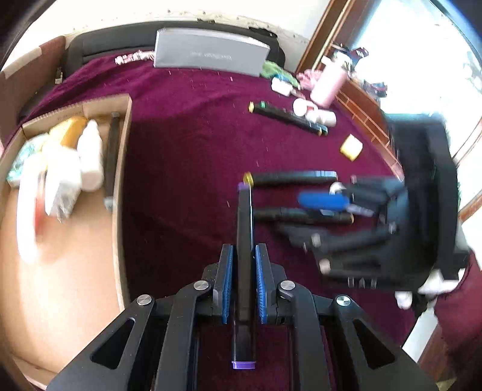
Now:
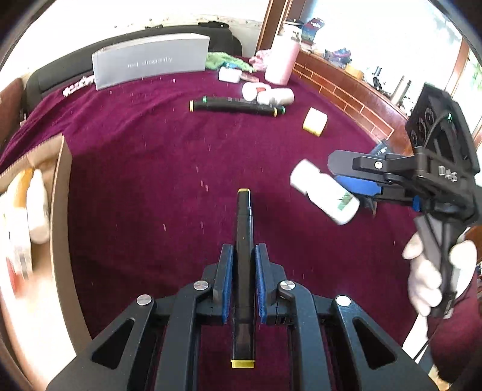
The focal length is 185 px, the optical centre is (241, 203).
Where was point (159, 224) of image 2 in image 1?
[220, 201]
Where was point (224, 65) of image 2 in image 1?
[277, 76]
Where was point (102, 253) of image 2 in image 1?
[162, 216]
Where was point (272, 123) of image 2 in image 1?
[316, 141]
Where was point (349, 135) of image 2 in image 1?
[375, 166]
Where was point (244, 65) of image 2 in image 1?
[293, 80]
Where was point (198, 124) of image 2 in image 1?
[258, 126]
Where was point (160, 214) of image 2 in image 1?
[224, 193]
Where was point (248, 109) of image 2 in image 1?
[299, 123]
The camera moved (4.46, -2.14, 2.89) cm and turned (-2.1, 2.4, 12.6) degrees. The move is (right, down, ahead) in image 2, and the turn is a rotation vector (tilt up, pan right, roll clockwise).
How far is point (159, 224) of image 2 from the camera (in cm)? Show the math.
Match in image 1: (220, 201)
Lens distortion: too large to triangulate
Depth by eye ≈ 14.6 cm
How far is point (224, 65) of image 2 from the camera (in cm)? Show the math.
Match in image 1: (277, 76)
Lens distortion: too large to triangulate
Depth by eye ≈ 41.1 cm
